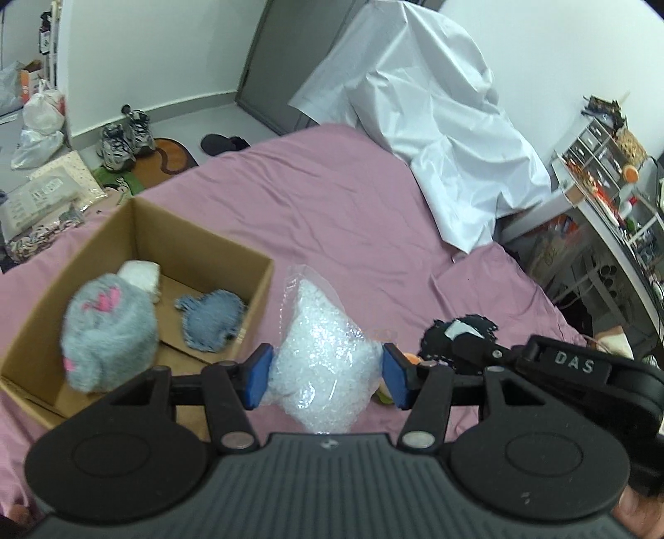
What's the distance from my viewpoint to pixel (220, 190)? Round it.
39 cm.
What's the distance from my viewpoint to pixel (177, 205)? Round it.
35 cm.
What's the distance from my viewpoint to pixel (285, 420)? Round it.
26 cm.
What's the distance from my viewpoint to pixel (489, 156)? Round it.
62 cm.
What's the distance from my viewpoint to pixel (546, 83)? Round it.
64 cm.
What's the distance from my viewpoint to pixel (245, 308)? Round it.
29 cm.
